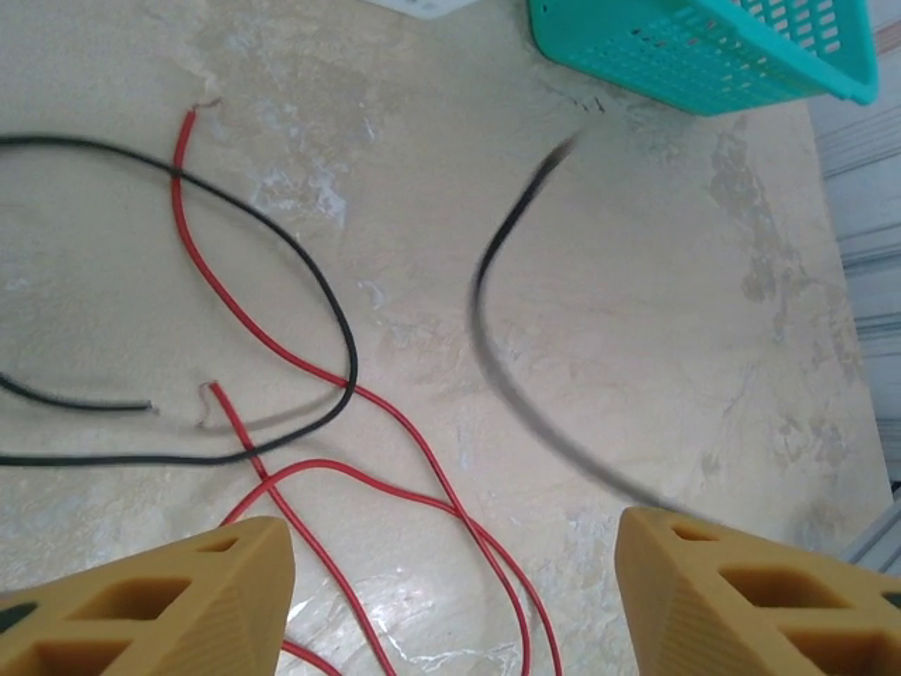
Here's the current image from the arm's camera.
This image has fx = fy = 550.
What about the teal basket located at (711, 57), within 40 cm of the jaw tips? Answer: Yes
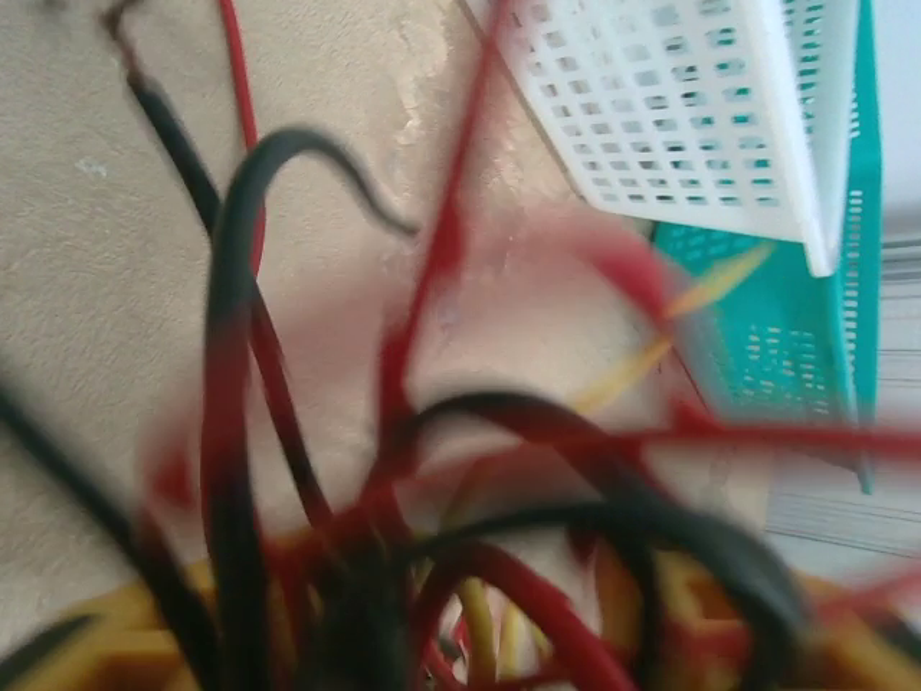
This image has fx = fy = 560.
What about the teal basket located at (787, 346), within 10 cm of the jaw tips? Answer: No
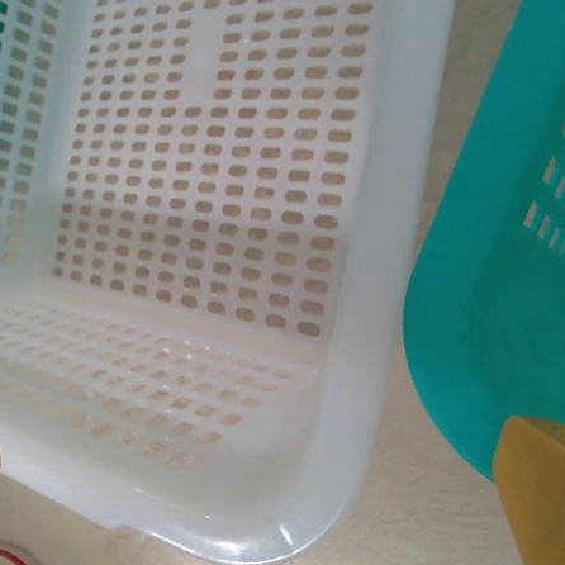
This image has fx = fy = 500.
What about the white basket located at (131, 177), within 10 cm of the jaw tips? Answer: No
